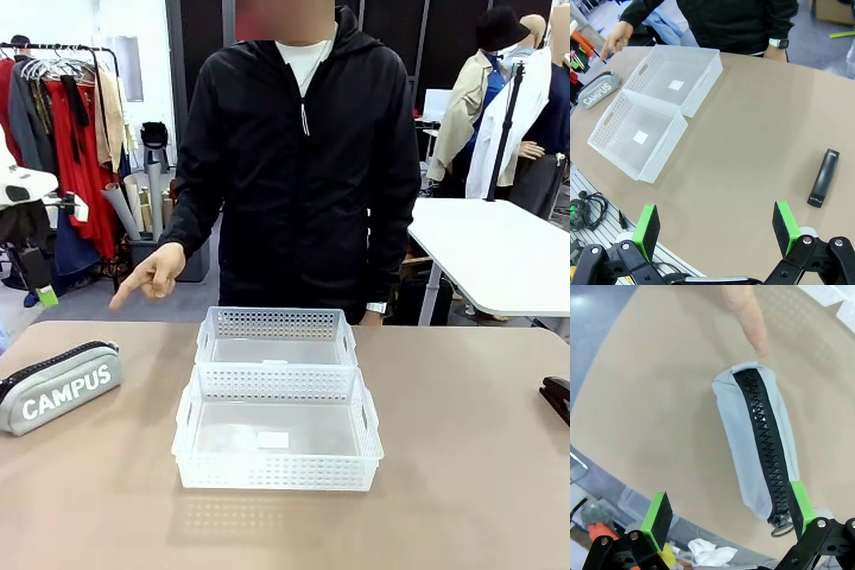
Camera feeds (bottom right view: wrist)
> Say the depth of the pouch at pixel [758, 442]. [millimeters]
About 229 millimeters.
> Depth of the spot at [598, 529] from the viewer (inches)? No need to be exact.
About 47 inches.
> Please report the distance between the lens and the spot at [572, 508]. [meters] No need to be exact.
About 1.36 meters.
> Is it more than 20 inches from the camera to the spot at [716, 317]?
No.
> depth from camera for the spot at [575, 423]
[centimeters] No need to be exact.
About 32 centimeters.
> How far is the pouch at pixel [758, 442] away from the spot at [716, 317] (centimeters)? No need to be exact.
About 19 centimeters.
